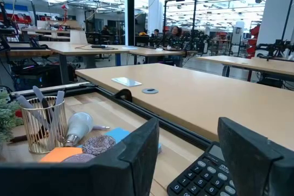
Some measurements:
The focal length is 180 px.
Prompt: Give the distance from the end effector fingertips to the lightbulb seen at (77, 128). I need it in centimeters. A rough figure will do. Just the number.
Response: 39

